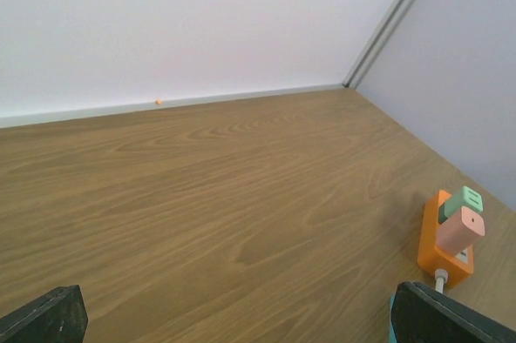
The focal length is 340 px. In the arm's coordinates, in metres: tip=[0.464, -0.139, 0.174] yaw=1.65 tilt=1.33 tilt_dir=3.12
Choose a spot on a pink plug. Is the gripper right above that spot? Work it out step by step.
Pink plug: pixel (461, 229)
Where the gripper would land: below the picture
Gap right in the picture ≈ 0.298 m
Gap up in the picture ≈ 0.197 m
Picture right, in the arm's axes = (cos(yaw), sin(yaw)) = (cos(1.65), sin(1.65)) = (-0.079, 0.997)
Picture up, in the arm's axes = (-sin(yaw), cos(yaw)) = (-0.997, -0.079)
Move = gap right × picture right + gap up × picture up = 0.298 × (-0.079, 0.997) + 0.197 × (-0.997, -0.079) = (-0.220, 0.282) m
Goal = tip + move = (0.464, -0.139) + (-0.220, 0.282) = (0.244, 0.143) m
Length of the move = √((-0.220)² + 0.282²) = 0.358 m
Lined up (within 0.02 m)? 0.358 ≥ 0.02, so no
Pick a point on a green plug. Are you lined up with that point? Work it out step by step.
Green plug: pixel (465, 199)
Where the gripper would land: below the picture
Gap right in the picture ≈ 0.321 m
Gap up in the picture ≈ 0.242 m
Picture right, in the arm's axes = (cos(yaw), sin(yaw)) = (cos(1.65), sin(1.65)) = (-0.079, 0.997)
Picture up, in the arm's axes = (-sin(yaw), cos(yaw)) = (-0.997, -0.079)
Move = gap right × picture right + gap up × picture up = 0.321 × (-0.079, 0.997) + 0.242 × (-0.997, -0.079) = (-0.267, 0.301) m
Goal = tip + move = (0.464, -0.139) + (-0.267, 0.301) = (0.197, 0.162) m
Length of the move = √((-0.267)² + 0.301²) = 0.402 m
Lined up (within 0.02 m)? 0.402 ≥ 0.02, so no
